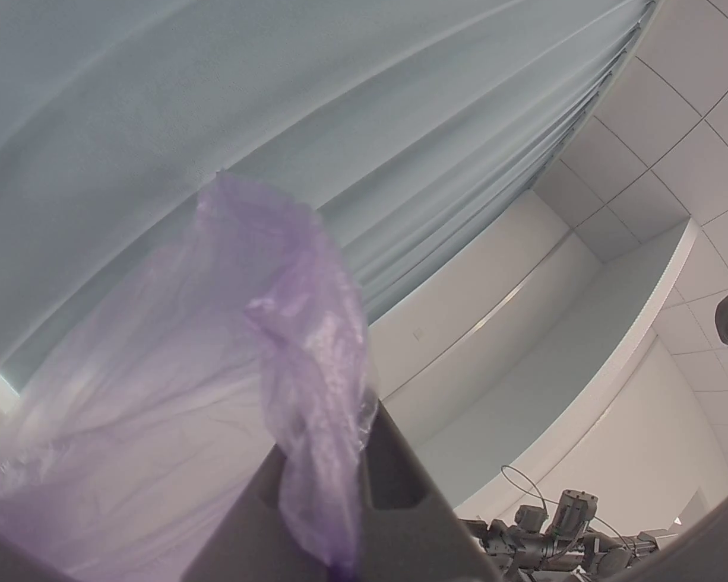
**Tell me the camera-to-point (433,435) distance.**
257.5 cm

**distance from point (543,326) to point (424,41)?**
290.7 cm

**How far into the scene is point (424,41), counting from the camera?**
26.1 cm

